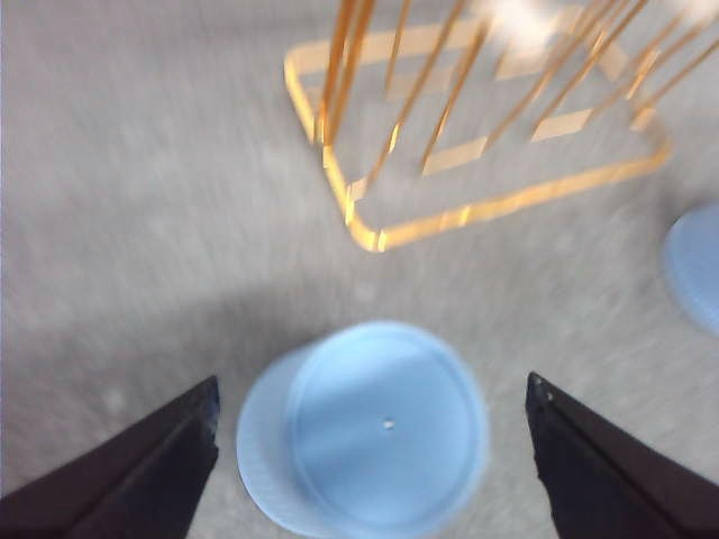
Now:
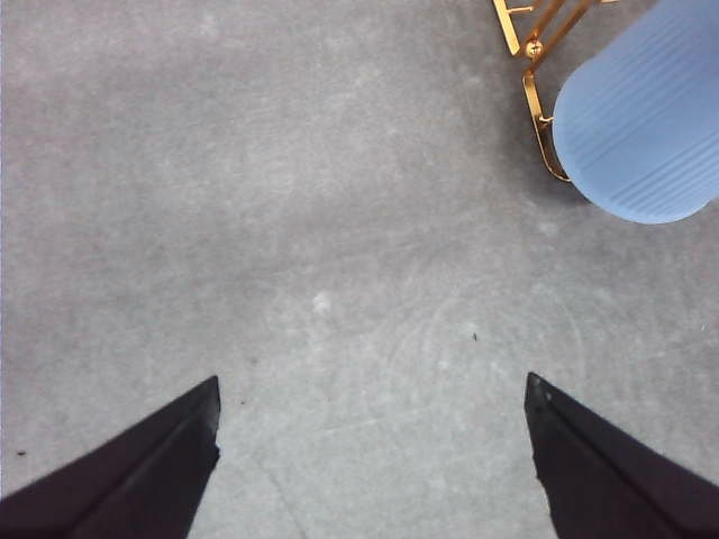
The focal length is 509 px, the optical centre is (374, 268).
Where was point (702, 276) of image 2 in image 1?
[517, 326]
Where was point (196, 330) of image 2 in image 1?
out of view
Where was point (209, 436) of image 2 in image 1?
on the gripper
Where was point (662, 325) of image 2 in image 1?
[486, 378]
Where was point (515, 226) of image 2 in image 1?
[330, 296]
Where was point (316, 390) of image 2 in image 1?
hidden
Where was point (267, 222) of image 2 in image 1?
[50, 321]
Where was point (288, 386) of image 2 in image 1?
hidden
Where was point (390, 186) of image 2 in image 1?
[194, 269]
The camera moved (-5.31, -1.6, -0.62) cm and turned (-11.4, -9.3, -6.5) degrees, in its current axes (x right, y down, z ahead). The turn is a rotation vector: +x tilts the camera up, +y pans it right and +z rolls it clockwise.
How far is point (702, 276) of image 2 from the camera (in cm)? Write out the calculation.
In image 1: (517, 326)
Lens distortion: small
Corrected for the turn = (517, 326) rotated by (11.4, 9.3, 6.5) degrees = (608, 246)
Shift in x = 608 - 702 = -94 px
Pixels from centre = 608 - 374 = 234 px
Depth = (focal length * move right - pixels from centre * move ahead) / shift = (509 * (-5.31) - 234 * (-0.62)) / (-94) = (-2702.79 - (-145.08)) / (-94) = -2557.71 / (-94) = 27.2 cm
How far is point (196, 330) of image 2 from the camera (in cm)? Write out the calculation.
In image 1: out of view, so can't triangulate
Depth: about 25.1 cm
